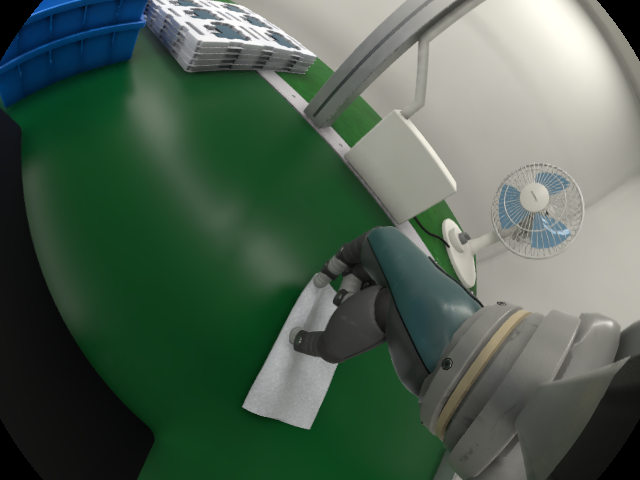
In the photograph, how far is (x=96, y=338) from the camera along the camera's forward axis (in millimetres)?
90

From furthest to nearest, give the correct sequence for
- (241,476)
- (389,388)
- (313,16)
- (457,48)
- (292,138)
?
(313,16) > (457,48) > (292,138) > (389,388) > (241,476)

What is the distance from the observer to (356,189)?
0.350 meters

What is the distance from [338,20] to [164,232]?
2.010 meters

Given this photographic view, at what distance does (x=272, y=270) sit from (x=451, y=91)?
66.26 inches

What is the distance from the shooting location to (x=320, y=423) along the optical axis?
16.2 cm

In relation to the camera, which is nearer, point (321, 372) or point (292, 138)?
point (321, 372)

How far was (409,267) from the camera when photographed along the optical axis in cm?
9.3

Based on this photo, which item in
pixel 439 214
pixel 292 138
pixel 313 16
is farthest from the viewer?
pixel 313 16

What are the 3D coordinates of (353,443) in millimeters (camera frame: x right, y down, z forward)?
(37, 222, 167)

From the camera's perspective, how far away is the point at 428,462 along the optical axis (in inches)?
7.88

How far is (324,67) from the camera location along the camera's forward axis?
579 millimetres

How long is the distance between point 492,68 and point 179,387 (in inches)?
75.51

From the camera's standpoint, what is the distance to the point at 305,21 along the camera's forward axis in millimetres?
1231

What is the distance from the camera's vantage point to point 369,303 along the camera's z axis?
0.310 feet

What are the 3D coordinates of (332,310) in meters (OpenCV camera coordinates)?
(0.013, 0.074, 0.225)

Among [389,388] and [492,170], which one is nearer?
[389,388]

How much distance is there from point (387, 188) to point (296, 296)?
0.245m

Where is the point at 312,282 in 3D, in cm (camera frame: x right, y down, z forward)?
(-0.7, 4.2, 21.6)

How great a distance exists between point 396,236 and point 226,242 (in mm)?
146

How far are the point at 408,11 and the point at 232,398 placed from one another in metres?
0.493

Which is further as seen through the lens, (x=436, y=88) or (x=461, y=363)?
(x=436, y=88)

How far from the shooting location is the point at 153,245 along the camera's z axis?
5.78 inches
